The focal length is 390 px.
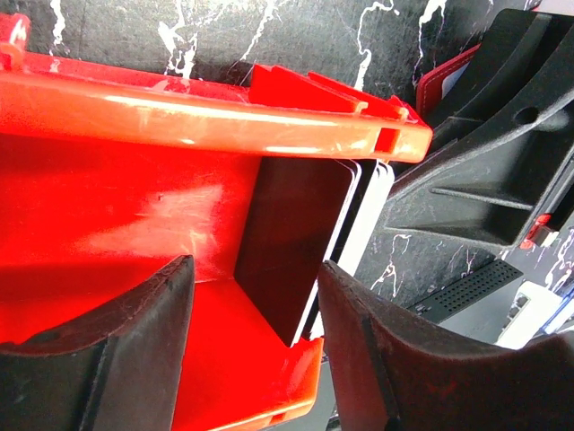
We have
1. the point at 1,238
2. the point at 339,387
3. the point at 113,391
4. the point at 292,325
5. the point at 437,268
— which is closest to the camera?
the point at 113,391

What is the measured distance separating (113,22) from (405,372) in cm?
13.6

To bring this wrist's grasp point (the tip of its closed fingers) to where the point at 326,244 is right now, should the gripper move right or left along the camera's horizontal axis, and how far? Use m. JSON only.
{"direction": "right", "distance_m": 0.028}

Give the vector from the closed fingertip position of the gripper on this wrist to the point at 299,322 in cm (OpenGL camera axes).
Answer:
(1.8, -2.7, -1.9)

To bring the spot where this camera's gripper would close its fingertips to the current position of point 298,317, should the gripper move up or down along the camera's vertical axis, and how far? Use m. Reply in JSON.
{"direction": "down", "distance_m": 0.025}

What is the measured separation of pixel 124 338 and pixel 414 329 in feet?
0.192

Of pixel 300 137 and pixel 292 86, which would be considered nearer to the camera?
pixel 300 137

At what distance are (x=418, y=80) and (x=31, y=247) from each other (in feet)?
0.662

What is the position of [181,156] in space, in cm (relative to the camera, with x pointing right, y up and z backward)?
(-4.4, 2.4, -15.9)

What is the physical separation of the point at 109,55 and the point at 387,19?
0.412ft

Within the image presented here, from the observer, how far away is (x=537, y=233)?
0.643 feet

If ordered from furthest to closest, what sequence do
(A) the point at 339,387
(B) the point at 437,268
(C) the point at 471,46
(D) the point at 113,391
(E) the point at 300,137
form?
(B) the point at 437,268, (C) the point at 471,46, (A) the point at 339,387, (E) the point at 300,137, (D) the point at 113,391

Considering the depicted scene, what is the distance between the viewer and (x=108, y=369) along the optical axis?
65 millimetres

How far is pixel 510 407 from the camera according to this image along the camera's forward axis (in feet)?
0.142

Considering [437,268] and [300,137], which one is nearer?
[300,137]

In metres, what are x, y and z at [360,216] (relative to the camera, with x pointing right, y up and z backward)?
(0.027, -0.001, -0.145)

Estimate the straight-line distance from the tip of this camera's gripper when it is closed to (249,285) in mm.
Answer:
51

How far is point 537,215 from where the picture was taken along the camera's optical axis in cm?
18.7

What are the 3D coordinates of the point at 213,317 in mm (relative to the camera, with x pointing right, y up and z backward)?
(-35, -48, -180)

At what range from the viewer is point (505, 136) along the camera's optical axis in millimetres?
167

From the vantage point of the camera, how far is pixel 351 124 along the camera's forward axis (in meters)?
0.096

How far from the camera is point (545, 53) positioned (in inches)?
7.05

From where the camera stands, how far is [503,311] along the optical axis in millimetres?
378

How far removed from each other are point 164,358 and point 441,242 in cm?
25.6

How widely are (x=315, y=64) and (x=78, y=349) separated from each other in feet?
0.505

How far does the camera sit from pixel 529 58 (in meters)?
0.184

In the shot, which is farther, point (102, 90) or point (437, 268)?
point (437, 268)
